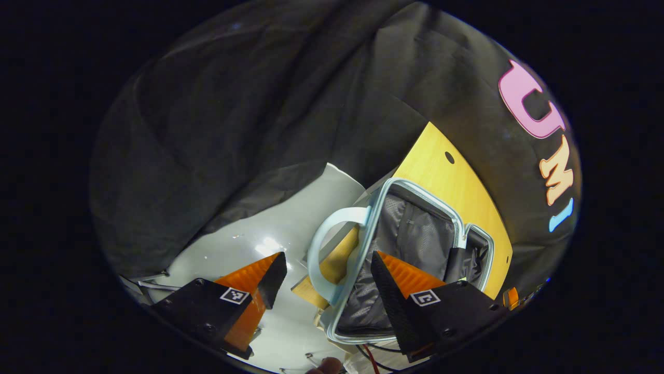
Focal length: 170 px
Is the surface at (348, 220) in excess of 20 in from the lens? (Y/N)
N.

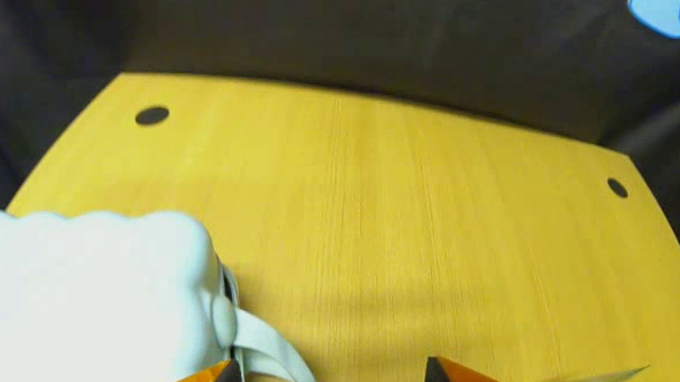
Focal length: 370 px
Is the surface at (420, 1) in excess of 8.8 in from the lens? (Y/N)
Y.

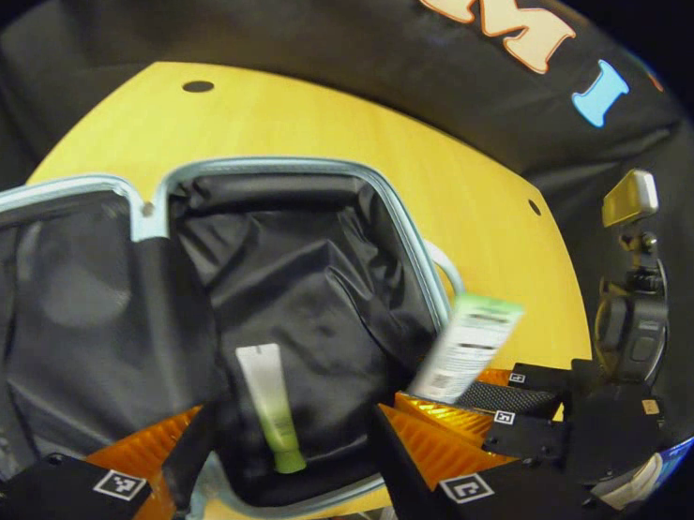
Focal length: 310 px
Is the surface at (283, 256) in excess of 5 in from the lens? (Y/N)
Y.

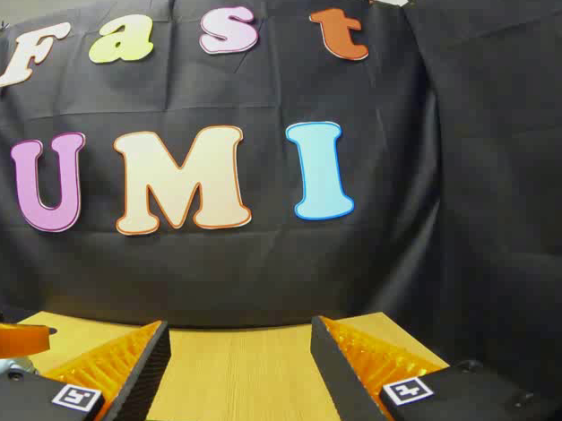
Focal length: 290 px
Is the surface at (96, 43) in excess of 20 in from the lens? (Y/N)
Y.

